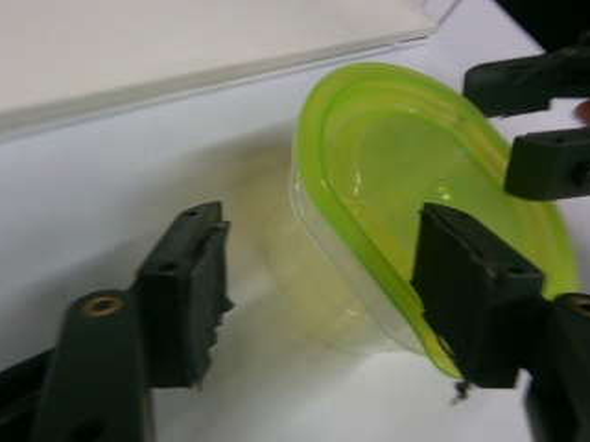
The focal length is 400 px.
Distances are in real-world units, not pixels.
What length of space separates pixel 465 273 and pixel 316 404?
0.086 meters

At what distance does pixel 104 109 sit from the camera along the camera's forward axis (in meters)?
0.153

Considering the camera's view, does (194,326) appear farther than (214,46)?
No

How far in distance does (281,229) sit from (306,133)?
8.2 centimetres

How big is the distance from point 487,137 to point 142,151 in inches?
5.21

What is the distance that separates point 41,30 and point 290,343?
0.148 m

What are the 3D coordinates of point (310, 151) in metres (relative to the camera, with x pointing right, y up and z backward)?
(0.003, 0.015, -0.087)

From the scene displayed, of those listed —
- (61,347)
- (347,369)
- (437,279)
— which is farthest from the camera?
(347,369)

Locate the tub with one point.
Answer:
(408, 197)

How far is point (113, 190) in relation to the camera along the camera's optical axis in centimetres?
14.4

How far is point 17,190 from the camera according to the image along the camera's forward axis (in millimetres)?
128

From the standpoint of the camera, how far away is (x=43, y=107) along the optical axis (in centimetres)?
13.4

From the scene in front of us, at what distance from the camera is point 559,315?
6.4 cm

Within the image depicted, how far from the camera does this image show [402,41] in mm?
297

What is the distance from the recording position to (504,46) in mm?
387

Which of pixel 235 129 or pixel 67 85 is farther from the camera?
pixel 235 129

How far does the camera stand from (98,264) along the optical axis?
12.9cm

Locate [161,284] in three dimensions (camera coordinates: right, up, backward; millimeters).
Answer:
(-24, -12, -72)
